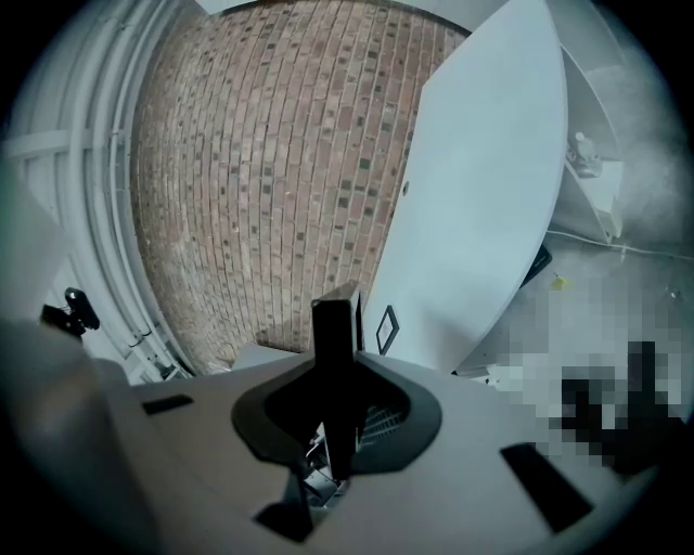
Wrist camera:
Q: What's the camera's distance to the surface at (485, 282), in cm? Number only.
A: 20.9
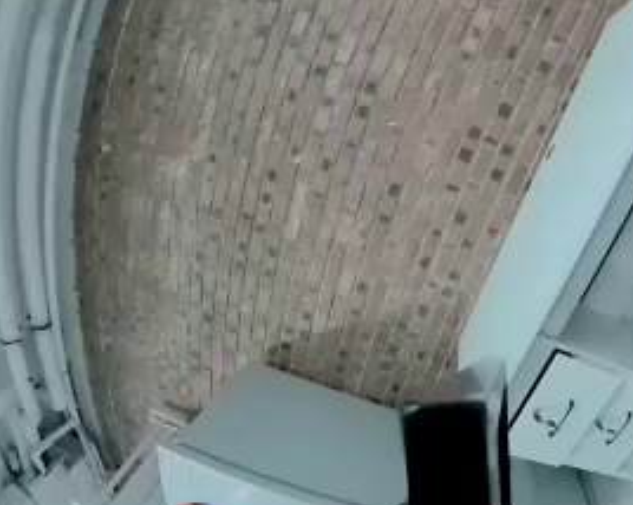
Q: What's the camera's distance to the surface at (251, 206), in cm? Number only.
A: 141.4
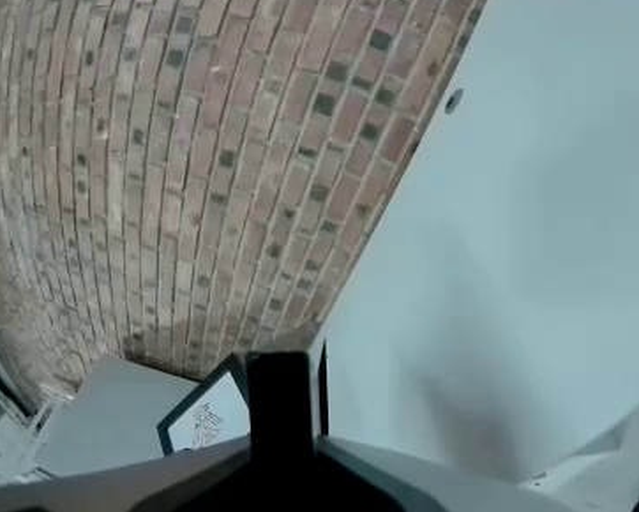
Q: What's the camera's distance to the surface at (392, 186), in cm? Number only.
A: 66.6
